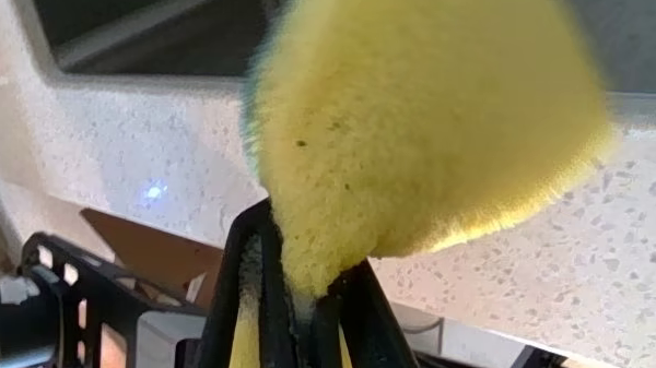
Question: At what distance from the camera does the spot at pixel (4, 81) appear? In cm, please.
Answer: 53.5cm or so.

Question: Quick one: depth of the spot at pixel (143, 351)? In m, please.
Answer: Around 0.577m.

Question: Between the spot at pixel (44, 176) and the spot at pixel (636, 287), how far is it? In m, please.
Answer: It comes to 0.463m.

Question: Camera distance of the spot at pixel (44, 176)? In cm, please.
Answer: 56.2cm or so.

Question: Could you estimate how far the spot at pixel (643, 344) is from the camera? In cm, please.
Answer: Close to 26.0cm.

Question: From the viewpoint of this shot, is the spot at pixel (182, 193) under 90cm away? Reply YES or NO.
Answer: YES

